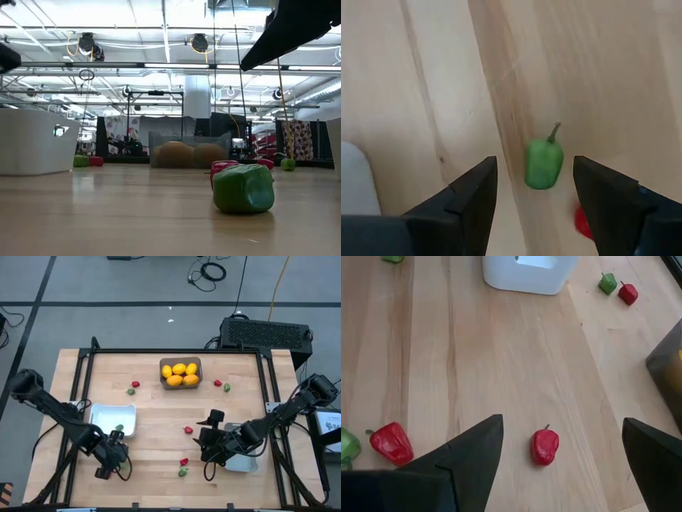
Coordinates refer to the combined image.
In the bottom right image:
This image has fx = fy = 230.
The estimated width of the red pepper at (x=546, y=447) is 29mm.
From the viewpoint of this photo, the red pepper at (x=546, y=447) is 229mm away.
